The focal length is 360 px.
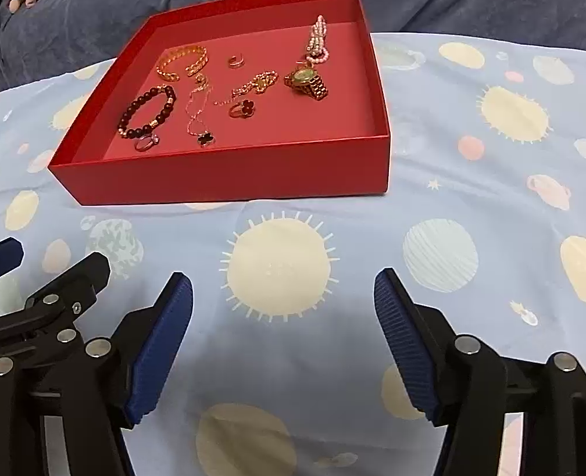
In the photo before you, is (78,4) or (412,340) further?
(78,4)

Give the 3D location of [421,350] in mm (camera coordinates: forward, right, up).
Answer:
(80, 31, -28)

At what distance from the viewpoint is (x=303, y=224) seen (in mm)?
219

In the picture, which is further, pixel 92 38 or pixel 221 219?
pixel 92 38

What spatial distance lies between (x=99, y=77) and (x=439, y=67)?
0.392 metres

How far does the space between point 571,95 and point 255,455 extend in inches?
14.85

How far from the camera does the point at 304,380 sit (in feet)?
0.577

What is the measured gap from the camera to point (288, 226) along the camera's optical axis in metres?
0.220

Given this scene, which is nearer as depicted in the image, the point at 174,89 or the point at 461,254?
the point at 461,254

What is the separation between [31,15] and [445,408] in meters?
1.252

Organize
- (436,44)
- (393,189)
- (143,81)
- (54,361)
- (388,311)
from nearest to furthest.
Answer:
1. (54,361)
2. (388,311)
3. (393,189)
4. (436,44)
5. (143,81)

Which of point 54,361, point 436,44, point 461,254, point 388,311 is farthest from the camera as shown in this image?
point 436,44

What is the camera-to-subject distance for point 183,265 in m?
0.220

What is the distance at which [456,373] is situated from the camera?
2.87 inches

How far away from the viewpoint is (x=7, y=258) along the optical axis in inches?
6.44

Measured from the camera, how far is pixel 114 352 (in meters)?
0.075

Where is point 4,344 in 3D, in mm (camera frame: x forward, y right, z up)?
(85, -93, -40)

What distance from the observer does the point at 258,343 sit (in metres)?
0.189

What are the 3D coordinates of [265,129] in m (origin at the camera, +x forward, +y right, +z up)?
(0.271, -0.021, 0.085)

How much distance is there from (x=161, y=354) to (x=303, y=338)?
11.0 cm

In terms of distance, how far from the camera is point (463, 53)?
29.2 cm

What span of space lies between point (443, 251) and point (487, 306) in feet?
0.139

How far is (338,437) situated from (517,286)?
5.04 inches
